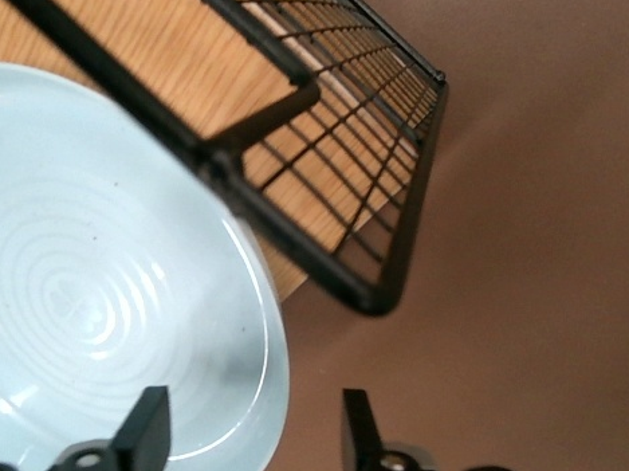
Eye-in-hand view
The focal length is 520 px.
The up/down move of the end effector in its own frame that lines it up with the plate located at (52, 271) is 4.0 centimetres up.
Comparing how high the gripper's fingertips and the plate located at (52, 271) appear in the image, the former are lower.
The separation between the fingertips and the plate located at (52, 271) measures 9.4 centimetres.
